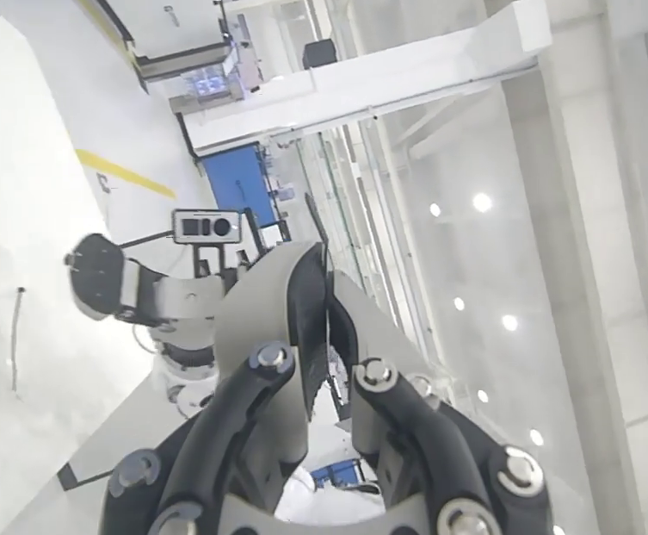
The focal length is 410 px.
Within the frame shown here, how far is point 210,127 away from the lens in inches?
113.55

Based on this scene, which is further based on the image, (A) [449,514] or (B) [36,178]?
(B) [36,178]

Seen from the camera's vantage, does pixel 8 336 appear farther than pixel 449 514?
Yes

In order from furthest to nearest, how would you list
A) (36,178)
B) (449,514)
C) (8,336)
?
(36,178) → (8,336) → (449,514)

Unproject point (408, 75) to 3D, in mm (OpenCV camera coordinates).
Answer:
(557, -1265, 2605)

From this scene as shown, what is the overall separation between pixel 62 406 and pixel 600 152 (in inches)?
110.50

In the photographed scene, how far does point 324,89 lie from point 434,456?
289.4 cm

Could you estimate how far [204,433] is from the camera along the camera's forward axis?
74 millimetres

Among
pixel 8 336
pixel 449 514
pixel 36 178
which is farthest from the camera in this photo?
pixel 36 178

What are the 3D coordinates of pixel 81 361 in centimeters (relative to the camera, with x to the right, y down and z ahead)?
(-31.8, 12.3, 50.9)

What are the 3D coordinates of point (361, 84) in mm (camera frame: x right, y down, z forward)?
(249, -1222, 2647)

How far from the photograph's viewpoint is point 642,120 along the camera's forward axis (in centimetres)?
212.6

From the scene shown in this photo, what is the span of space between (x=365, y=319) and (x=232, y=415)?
4.4 centimetres

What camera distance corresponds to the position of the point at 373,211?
4.911 m

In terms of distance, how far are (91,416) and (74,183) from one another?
371 mm

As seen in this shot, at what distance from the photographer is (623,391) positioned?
2513 mm

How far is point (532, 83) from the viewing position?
8.717 feet

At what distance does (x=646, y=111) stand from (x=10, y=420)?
2.834 metres

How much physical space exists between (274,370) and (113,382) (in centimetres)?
58.5

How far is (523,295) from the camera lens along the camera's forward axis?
11.041 feet

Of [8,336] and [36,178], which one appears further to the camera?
[36,178]

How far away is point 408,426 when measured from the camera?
7.7 centimetres

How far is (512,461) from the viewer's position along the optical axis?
0.073 m
